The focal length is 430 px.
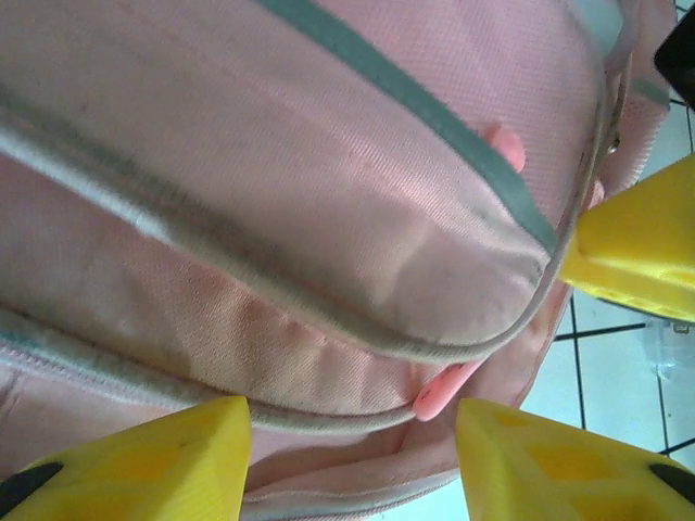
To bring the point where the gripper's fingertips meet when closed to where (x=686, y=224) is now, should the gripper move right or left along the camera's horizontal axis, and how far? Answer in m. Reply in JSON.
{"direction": "right", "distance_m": 0.091}

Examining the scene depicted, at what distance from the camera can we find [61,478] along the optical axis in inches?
2.39

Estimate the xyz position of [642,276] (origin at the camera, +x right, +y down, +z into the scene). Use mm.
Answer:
(112, 5, 161)

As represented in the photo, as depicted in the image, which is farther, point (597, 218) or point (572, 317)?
point (572, 317)

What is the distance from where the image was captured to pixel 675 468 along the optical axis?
0.06 m

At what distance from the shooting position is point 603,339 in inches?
12.19

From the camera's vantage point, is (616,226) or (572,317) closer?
(616,226)

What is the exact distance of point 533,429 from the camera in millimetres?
75

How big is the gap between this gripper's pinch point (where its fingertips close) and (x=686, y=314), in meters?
0.15

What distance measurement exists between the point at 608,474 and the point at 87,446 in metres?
0.08

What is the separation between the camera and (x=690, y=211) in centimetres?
11.5

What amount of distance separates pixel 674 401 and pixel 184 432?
0.41m

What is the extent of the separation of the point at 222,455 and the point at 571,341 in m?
0.28

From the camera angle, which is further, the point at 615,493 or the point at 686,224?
the point at 686,224

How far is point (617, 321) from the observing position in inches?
12.58

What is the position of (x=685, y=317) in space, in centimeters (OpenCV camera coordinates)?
(13.5, 2.2, 16.8)

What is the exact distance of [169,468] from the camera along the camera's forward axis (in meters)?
0.06

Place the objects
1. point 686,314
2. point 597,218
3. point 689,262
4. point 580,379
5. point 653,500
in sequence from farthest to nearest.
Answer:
1. point 580,379
2. point 686,314
3. point 597,218
4. point 689,262
5. point 653,500

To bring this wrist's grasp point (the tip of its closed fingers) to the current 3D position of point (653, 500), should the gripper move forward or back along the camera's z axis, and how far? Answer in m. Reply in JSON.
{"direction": "back", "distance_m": 0.036}

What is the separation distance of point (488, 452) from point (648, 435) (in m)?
0.34

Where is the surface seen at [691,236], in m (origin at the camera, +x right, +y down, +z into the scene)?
(0.093, -0.007, 0.114)

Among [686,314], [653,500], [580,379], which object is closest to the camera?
[653,500]

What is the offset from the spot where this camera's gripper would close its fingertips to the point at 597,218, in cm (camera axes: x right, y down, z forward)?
(7.9, -4.8, 4.2)

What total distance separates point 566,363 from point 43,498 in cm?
30.2

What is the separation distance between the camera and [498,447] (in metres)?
0.07

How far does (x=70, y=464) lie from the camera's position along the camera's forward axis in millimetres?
64
